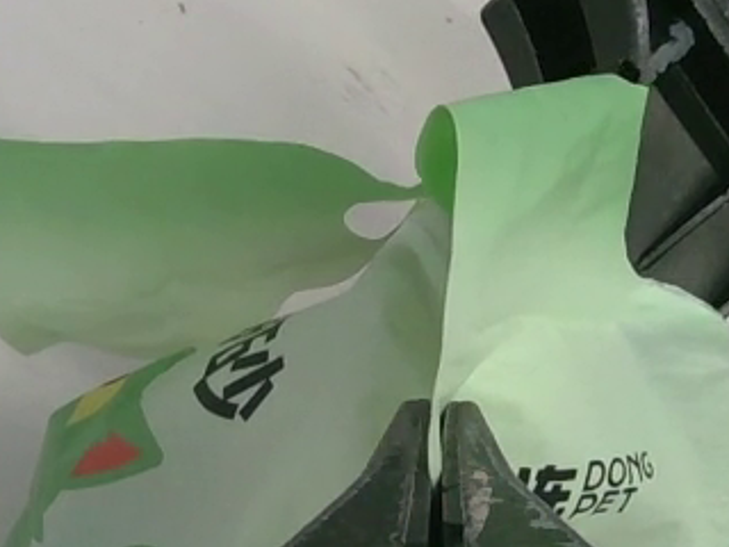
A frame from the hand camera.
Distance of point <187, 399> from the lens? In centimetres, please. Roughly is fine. About 20 cm
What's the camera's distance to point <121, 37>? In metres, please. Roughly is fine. About 0.48 m
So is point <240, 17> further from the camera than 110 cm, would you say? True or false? False
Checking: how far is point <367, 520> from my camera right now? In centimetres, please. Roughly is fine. About 9 cm
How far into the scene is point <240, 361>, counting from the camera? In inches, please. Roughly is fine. About 8 in
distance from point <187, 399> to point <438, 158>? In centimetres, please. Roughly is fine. About 8 cm
